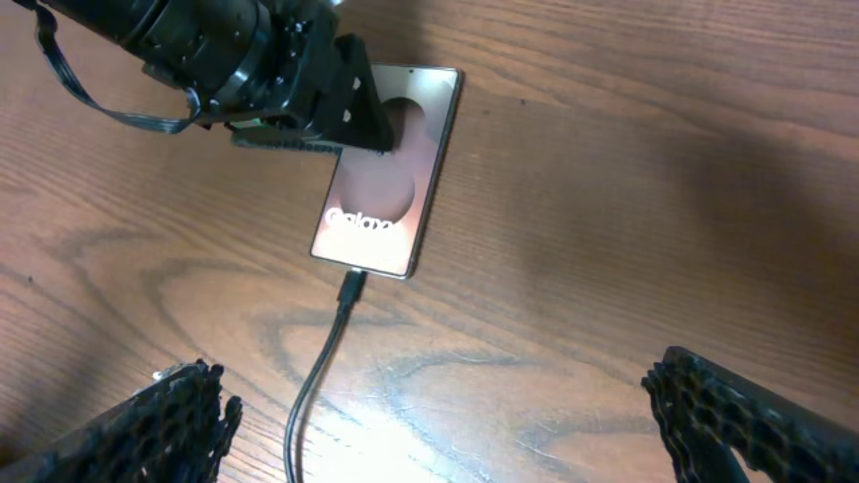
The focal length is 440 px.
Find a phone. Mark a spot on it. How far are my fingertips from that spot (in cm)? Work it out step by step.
Where the fingertips would meet: at (424, 399), depth ≈ 9.5 cm
Phone: at (373, 215), depth ≈ 31.4 cm
Forward = object depth - fingertip depth = 31.4 - 9.5 = 21.9 cm
Right of the fingertips ≈ -3.7 cm
Down from the fingertips ≈ -5.2 cm
Total distance = √(forward² + right² + down²) = √(21.9² + (-3.7)² + (-5.2)²) = 22.8 cm
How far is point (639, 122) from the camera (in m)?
0.301
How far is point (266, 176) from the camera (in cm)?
34.3
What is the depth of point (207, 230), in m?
0.340
